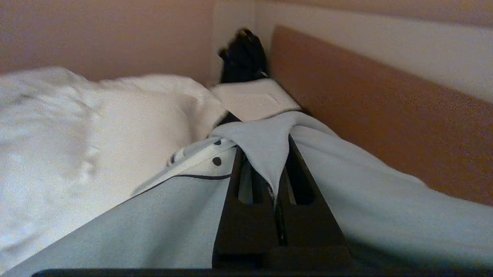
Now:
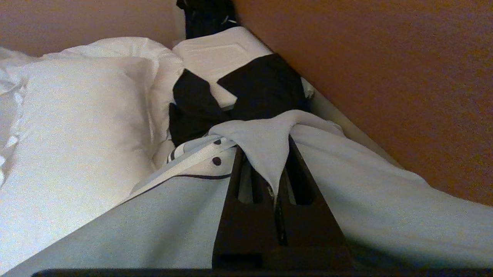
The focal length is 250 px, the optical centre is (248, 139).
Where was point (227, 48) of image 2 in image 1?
[260, 96]
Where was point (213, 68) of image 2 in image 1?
[249, 112]
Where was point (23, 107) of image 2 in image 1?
[97, 124]
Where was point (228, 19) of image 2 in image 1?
[260, 71]
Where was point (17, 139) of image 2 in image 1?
[97, 150]
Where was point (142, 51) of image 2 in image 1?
[187, 89]
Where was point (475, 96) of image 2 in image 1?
[465, 164]
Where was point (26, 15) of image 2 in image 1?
[90, 46]
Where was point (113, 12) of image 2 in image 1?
[160, 52]
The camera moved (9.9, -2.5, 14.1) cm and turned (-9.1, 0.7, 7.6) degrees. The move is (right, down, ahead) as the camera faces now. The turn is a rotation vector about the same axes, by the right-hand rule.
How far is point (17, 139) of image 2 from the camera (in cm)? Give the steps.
In image 1: (97, 150)
Lens distortion: small
Corrected for the turn = (97, 150) rotated by (9.1, -0.7, -7.6) degrees = (93, 131)
Disparity in x = 93 - 17 = 76 px
Pixels from centre = 93 - 248 = -155 px
Depth = (focal length * move right - pixels from centre * move ahead) / disparity = (250 * 9.9 - (-155) * 14.1) / 76 = (2475 - (-2185.5)) / 76 = 4660.5 / 76 = 61.3 cm
